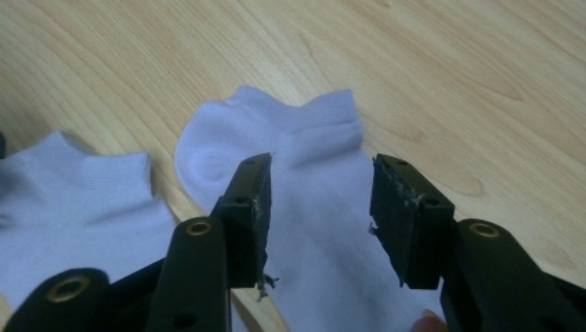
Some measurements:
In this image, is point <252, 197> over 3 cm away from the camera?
Yes.
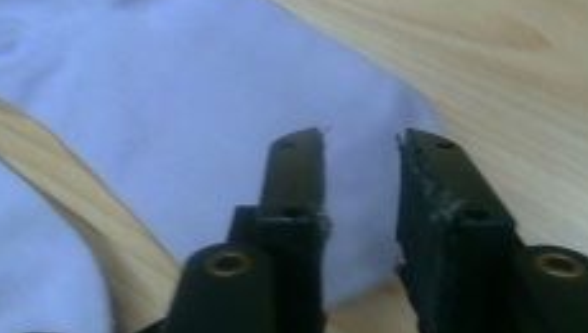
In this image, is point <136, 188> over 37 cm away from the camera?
No.
